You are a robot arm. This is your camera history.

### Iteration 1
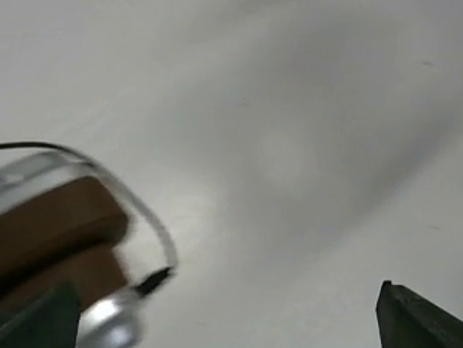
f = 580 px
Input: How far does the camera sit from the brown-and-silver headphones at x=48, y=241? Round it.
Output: 9 inches
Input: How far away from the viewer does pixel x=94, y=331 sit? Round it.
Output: 9 inches

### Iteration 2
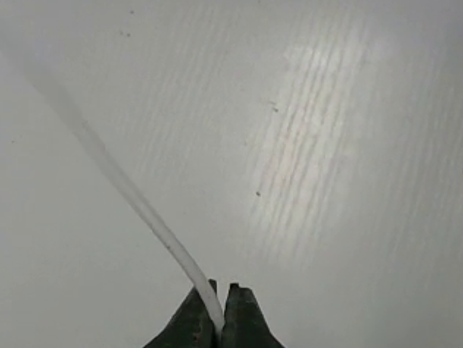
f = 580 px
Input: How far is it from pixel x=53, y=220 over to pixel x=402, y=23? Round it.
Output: 8 inches
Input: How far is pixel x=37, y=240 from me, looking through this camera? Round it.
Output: 12 inches
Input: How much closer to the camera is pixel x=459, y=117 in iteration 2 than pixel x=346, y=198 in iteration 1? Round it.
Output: 4 inches
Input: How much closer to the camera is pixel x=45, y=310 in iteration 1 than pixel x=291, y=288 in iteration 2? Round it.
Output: 6 inches
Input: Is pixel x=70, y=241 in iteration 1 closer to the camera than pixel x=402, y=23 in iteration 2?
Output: Yes
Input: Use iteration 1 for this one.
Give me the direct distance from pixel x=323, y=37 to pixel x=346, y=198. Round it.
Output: 5 inches
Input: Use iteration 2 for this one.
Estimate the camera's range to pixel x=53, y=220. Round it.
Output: 12 inches
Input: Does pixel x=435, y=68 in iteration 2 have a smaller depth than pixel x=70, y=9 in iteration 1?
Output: Yes
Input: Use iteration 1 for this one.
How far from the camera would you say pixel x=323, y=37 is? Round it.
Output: 16 inches
